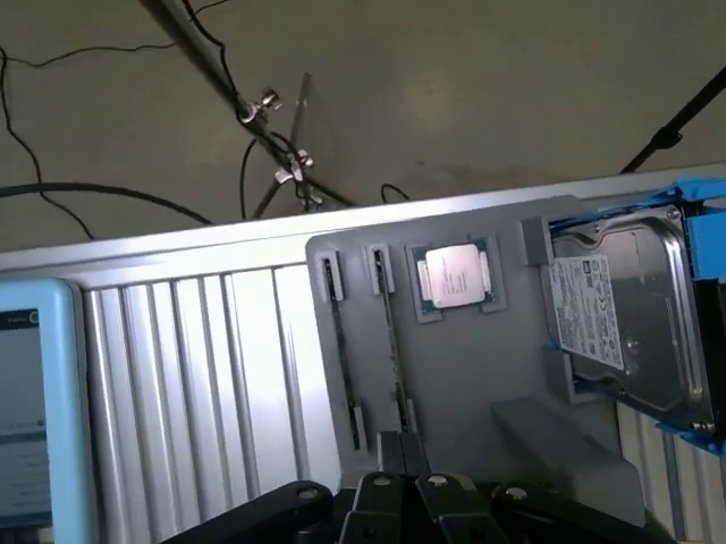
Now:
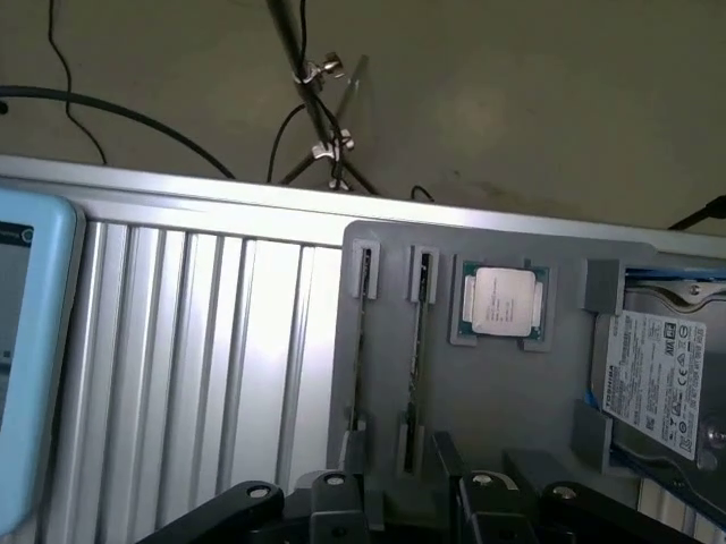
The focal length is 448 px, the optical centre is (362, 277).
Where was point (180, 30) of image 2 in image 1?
[129, 92]
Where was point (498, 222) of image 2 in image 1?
[435, 208]
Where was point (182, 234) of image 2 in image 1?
[166, 284]
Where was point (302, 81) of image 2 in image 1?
[244, 120]
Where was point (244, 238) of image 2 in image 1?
[221, 275]
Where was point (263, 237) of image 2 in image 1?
[237, 270]
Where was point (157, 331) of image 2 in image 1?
[164, 373]
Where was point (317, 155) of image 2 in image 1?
[281, 180]
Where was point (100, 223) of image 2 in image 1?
[94, 292]
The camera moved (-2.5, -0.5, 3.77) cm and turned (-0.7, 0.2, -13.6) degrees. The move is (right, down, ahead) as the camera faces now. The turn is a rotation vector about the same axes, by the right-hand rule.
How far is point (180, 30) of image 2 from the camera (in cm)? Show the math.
Same point in image 1: (129, 92)
Lens distortion: small
Without the rotation = (129, 92) rotated by (0.7, -0.2, 13.6) degrees = (177, 35)
Parallax in y = 35 − 30 = 5 px, too small to triangulate
Estimated depth ≈ 116.1 cm
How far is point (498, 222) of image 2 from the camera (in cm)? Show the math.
Same point in image 1: (435, 208)
Lens distortion: small
Without the rotation = (435, 208) rotated by (0.7, -0.2, 13.6) degrees = (448, 221)
Parallax in x = 448 − 498 = -50 px
Pixels from centre = 448 − 362 = 86 px
Depth = (focal length × move right − pixels from centre × move ahead) / parallax = (448 × (-2.5) − 86 × 3.77) / (-50) = (-1120 − 324.22) / (-50) = -1444.22 / (-50) = 28.9 cm
